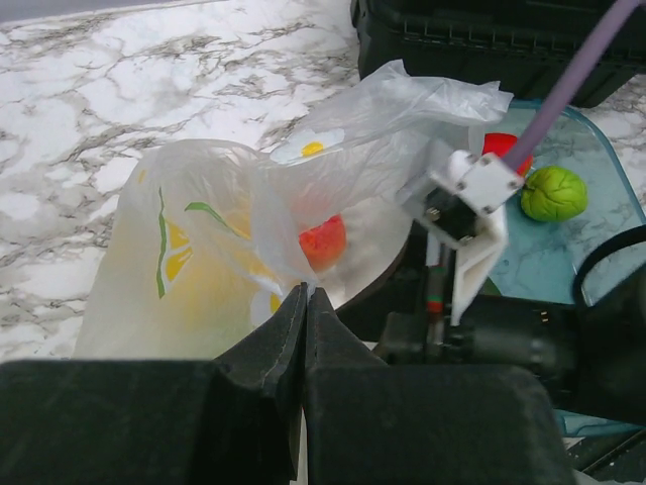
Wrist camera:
- Point 272,46 — depth? Give it in centimetres.
- 55 cm.
- Is the distance from the camera to point 571,360 greater than the distance to point 593,209? Reply YES or NO.
- NO.
- Who's closer to the camera, point 227,24 or point 573,179?
- Point 573,179.
